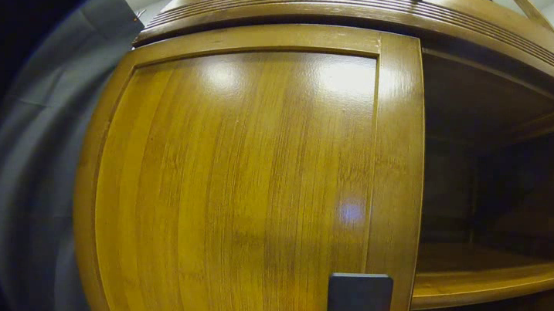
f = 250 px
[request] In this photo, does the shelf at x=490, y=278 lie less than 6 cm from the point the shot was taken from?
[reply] no
